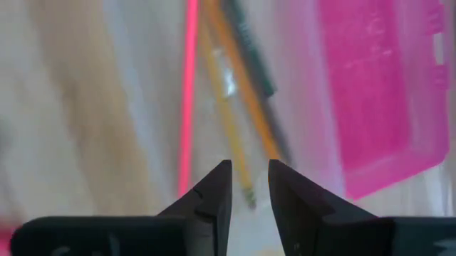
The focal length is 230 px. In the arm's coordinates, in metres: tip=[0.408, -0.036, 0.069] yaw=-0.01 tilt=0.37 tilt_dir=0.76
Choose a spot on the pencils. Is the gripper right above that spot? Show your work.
Pencils: pixel (229, 121)
Spot straight below the gripper: (215, 142)
Offset right in the picture: about 0.011 m
Offset up in the picture: about 0.016 m
Picture right, in the arm's axes = (cos(yaw), sin(yaw)) = (cos(-0.01), sin(-0.01)) = (1.000, -0.010)
Picture up, in the arm's axes = (-sin(yaw), cos(yaw)) = (0.010, 1.000)
Move = offset right * picture right + offset up * picture up = 0.011 * (1.000, -0.010) + 0.016 * (0.010, 1.000) = (0.011, 0.016) m
New position = tip + move = (0.408, -0.036) + (0.011, 0.016) = (0.419, -0.020) m
Length of the move = sqrt(0.011^2 + 0.016^2) = 0.019 m
Lined up (within 0.02 m)? 0.019 < 0.02, so yes
